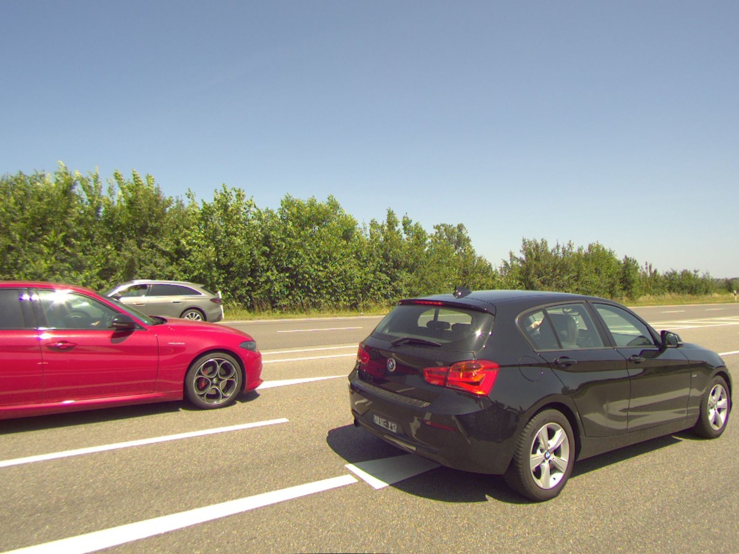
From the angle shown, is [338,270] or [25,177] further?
[338,270]

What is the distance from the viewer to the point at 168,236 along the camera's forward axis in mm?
20272

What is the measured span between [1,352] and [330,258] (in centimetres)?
1893

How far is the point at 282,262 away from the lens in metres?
21.6

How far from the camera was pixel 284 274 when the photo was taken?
21.6 metres

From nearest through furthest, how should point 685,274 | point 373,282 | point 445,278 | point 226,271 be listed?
1. point 226,271
2. point 373,282
3. point 445,278
4. point 685,274

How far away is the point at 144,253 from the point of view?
61.4 ft

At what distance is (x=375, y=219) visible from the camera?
28.9 metres

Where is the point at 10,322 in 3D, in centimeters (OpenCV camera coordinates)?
(-348, 43, 424)

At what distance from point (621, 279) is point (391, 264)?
902 inches

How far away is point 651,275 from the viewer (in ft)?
154

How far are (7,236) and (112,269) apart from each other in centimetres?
366

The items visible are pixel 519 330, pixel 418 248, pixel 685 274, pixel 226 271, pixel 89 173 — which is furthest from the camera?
pixel 685 274

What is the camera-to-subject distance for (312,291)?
22246 mm

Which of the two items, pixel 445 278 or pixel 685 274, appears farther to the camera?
pixel 685 274

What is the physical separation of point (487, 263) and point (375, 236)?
9.71m

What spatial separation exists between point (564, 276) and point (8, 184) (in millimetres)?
33740

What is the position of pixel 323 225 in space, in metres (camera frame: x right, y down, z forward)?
(-2.39, -2.54, 23.20)

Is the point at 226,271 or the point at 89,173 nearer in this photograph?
the point at 89,173

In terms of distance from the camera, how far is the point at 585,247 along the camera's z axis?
3860 cm

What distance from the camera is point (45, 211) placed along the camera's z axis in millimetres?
17361

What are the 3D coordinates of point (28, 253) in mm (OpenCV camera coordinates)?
(-12624, -829, 16222)

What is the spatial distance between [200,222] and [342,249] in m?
7.12
